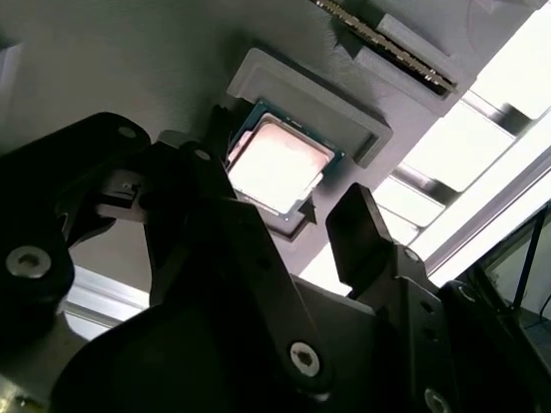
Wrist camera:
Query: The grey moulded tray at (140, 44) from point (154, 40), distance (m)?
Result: 0.005 meters.
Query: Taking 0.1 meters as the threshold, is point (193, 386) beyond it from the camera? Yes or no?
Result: No.
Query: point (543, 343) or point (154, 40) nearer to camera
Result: Point (154, 40).
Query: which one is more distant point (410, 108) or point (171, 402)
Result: Point (410, 108).
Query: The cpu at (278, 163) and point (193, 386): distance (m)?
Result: 0.092 meters.
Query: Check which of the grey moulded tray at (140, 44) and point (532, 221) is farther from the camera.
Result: Point (532, 221).
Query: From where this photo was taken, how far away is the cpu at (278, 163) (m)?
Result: 0.141 meters.
